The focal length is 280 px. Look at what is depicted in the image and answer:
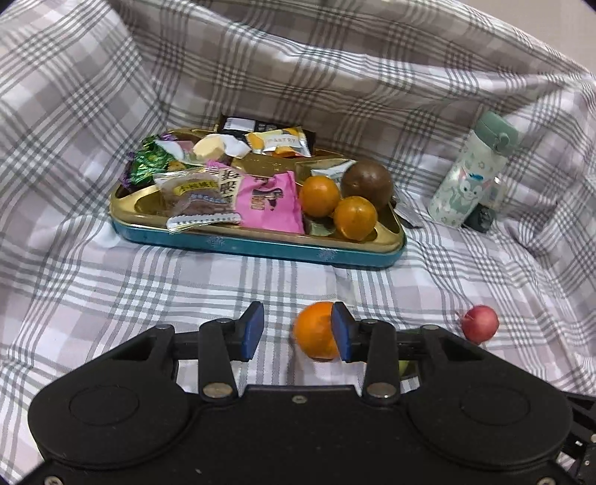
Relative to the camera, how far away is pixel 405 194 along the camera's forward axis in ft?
1.344

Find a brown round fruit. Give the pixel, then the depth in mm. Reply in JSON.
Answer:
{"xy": [367, 183], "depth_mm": 276}

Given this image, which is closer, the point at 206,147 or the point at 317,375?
the point at 317,375

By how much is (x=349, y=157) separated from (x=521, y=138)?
0.295m

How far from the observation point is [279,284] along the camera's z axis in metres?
0.230

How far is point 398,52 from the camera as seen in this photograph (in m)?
0.306

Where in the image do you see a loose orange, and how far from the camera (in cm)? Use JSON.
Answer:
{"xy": [317, 330], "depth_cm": 17.5}

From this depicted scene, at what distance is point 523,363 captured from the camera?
0.671ft

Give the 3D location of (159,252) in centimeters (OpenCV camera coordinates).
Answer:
(-12.4, 0.8, 22.1)

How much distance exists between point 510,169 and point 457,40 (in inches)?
9.03

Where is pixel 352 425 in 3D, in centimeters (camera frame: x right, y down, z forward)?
(1.1, 3.9, 5.0)

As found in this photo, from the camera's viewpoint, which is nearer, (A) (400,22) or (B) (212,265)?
(B) (212,265)

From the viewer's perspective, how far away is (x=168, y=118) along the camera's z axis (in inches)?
13.31

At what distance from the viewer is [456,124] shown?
1.174ft

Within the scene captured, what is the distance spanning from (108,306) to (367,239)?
0.230 meters

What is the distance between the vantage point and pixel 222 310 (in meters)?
0.199

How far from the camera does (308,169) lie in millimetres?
323

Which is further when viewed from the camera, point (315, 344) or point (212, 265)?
point (212, 265)

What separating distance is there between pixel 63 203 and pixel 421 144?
18.54 inches
